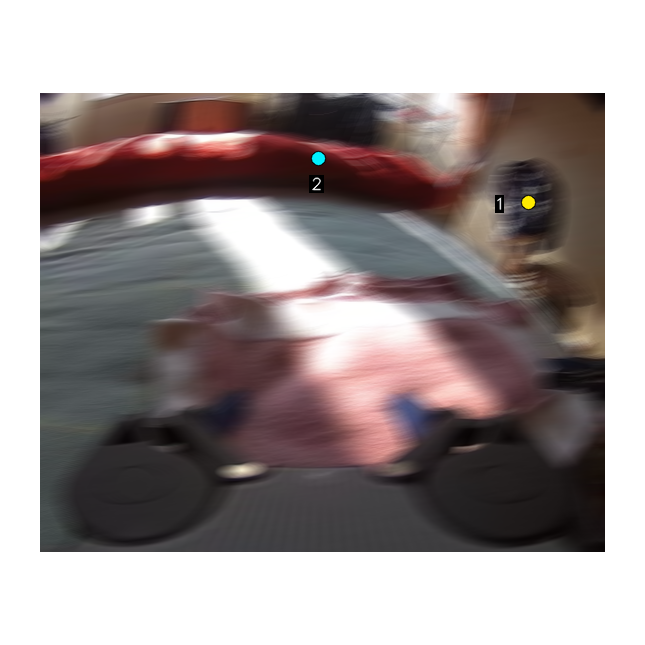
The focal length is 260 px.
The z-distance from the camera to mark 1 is 699mm.
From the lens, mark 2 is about 613mm away.
